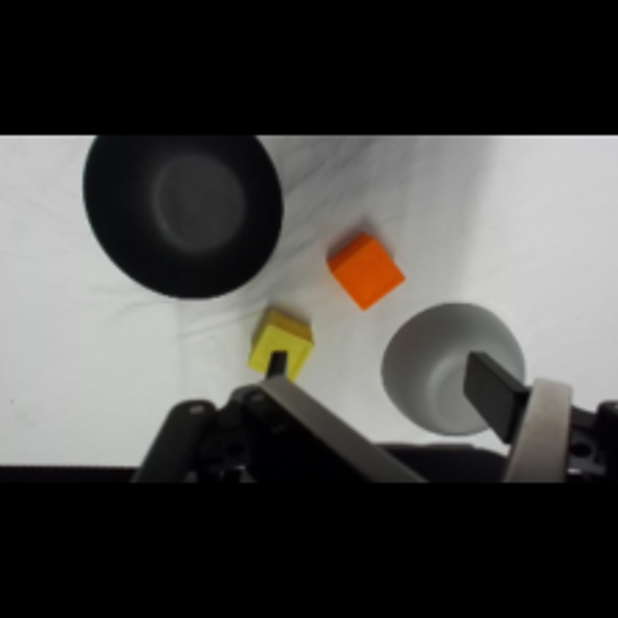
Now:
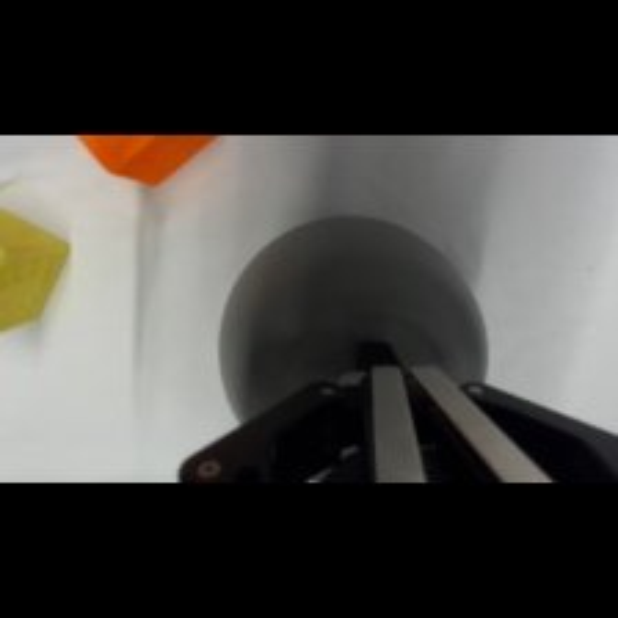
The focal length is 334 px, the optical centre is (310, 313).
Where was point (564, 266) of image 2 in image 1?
[555, 320]
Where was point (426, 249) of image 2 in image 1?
[485, 320]
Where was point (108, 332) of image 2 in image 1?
[325, 366]
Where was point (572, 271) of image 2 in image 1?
[559, 322]
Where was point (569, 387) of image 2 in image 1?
[558, 379]
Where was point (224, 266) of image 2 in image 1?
[383, 332]
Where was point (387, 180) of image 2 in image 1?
[465, 287]
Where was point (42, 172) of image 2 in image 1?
[302, 296]
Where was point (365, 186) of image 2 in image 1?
[454, 290]
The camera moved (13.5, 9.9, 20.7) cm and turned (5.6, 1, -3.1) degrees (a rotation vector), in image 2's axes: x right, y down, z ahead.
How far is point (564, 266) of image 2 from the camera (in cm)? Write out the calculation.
Same point in image 1: (555, 320)
Lens distortion: small
Without the rotation = (555, 320) rotated by (-5.6, -1, 3.1) degrees = (547, 366)
Parallax in y = 366 - 266 = 100 px
Pixels from centre = 366 - 313 = 53 px
Depth = (focal length * move down - pixels from centre * move ahead) / parallax = (334 * 9.9 - 53 * 20.7) / 100 = (3306.6 - 1097.1) / 100 = 2209.5 / 100 = 22.1 cm
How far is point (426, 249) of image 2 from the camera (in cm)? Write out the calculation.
Same point in image 1: (485, 320)
Lens distortion: small
Without the rotation = (485, 320) rotated by (-5.6, -1, 3.1) degrees = (478, 362)
Parallax in y = 362 - 249 = 113 px
Pixels from centre = 362 - 313 = 49 px
Depth = (focal length * move down - pixels from centre * move ahead) / parallax = (334 * 9.9 - 49 * 20.7) / 113 = (3306.6 - 1014.3) / 113 = 2292.3 / 113 = 20.3 cm
